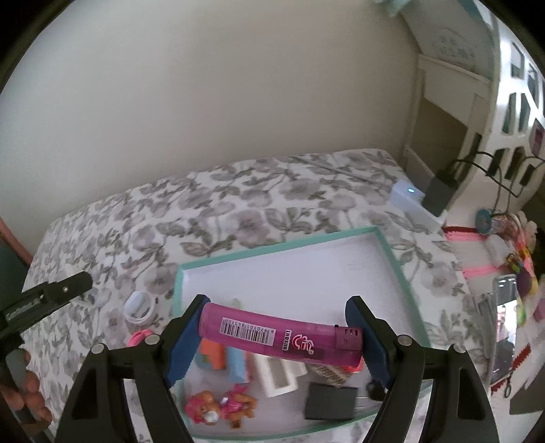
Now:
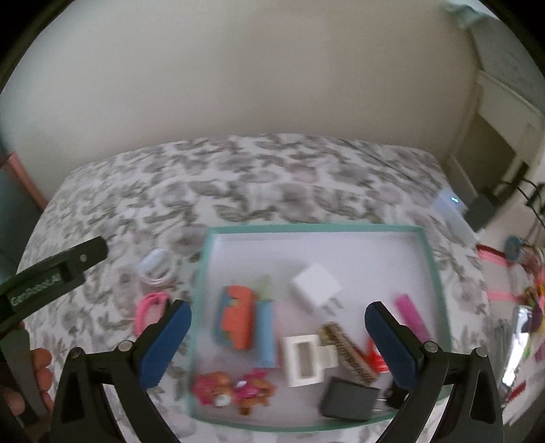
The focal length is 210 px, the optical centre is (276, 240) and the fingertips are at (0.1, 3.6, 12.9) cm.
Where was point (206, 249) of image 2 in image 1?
[178, 285]
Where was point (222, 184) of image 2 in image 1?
[185, 223]
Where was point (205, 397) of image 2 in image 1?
[197, 416]
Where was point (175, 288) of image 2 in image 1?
[157, 324]
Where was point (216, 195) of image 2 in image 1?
[180, 233]
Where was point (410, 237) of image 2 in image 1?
[368, 237]
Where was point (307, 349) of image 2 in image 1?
[279, 361]
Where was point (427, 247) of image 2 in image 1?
[385, 245]
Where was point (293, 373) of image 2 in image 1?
[269, 385]
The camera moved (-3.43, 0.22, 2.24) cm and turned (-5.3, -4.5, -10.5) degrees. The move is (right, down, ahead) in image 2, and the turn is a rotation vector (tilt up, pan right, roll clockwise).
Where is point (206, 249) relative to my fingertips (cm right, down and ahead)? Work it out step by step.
Same point in image 1: (178, 285)
Lens distortion: too large to triangulate
Estimated depth ≈ 24.6 cm
Right of the camera ≈ -8.5 cm
Down from the camera ≈ 1.2 cm
Offset = (right, down, depth) - fingertips = (-8.5, 1.2, 24.6) - (0.1, 3.6, 12.9) = (-8.6, -2.4, 11.7) cm
Between the fingers? no
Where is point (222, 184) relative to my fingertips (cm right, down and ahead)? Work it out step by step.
Same point in image 1: (185, 223)
Lens distortion: too large to triangulate
Estimated depth ≈ 32.7 cm
Right of the camera ≈ -8.8 cm
Down from the camera ≈ -9.0 cm
Offset = (right, down, depth) - fingertips = (-8.8, -9.0, 32.7) - (0.1, 3.6, 12.9) = (-8.9, -12.6, 19.8) cm
Between the fingers? no
